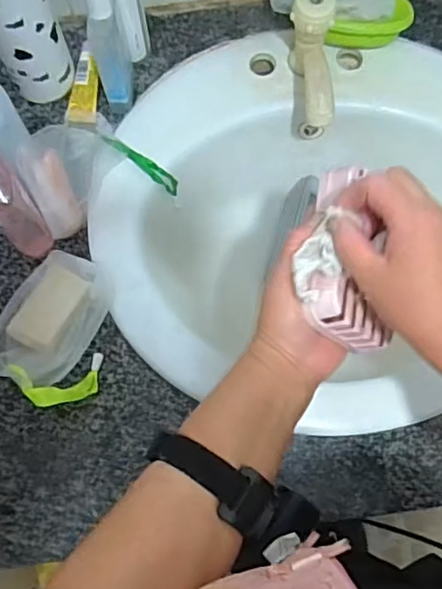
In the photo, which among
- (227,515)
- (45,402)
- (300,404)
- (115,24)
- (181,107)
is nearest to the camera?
(227,515)

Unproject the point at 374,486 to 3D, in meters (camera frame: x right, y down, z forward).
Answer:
(0.142, 0.178, 0.540)

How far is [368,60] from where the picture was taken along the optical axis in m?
0.684

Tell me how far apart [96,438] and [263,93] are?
0.412 m

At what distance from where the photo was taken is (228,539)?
353mm

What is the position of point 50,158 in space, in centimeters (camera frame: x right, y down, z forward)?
(-16.4, -13.0, 57.7)

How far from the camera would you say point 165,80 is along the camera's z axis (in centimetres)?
68.3

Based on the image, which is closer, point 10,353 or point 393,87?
point 10,353

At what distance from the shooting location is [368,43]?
66.9 centimetres

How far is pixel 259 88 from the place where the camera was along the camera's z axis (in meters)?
0.671

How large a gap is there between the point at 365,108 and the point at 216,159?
177 mm

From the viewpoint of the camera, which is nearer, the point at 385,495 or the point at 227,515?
the point at 227,515

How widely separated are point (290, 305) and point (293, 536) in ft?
0.510

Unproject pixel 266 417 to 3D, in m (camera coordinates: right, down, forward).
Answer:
(0.029, 0.078, 0.374)

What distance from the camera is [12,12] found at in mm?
551

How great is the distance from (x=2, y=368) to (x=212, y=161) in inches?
12.36

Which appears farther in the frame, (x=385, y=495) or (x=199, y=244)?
(x=199, y=244)

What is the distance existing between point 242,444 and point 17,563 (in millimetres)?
285

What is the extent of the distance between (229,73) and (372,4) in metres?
0.169

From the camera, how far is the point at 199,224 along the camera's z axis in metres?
0.683

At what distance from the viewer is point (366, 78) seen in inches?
26.69

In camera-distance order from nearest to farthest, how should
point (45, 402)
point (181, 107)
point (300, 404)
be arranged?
point (300, 404), point (45, 402), point (181, 107)

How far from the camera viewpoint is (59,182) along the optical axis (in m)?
0.596
